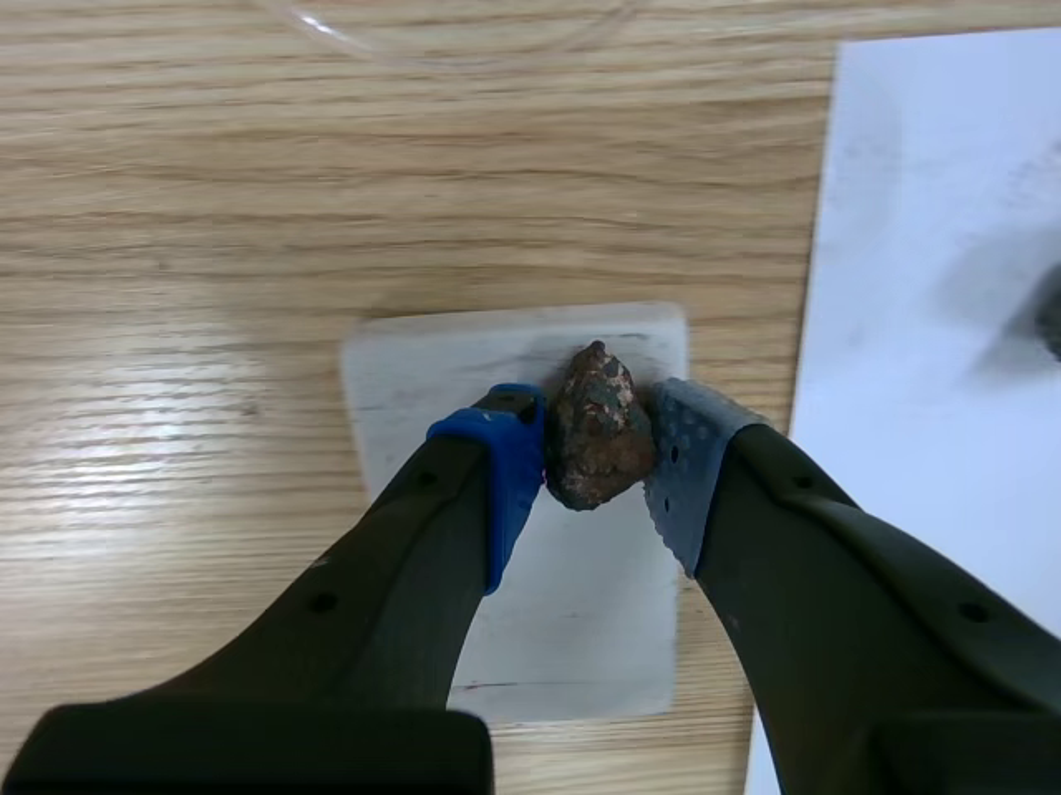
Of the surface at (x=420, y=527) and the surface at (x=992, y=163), the surface at (x=992, y=163) is lower.
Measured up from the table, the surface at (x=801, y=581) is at 47 mm.
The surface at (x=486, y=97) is 0 mm above the table.
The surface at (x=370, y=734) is 82 mm above the table.
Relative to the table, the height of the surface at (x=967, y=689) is 72 mm.
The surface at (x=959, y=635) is 67 mm above the table.
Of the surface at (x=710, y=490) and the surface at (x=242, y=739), the surface at (x=710, y=490) is lower.
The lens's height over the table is 114 mm.
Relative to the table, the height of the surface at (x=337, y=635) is 64 mm.
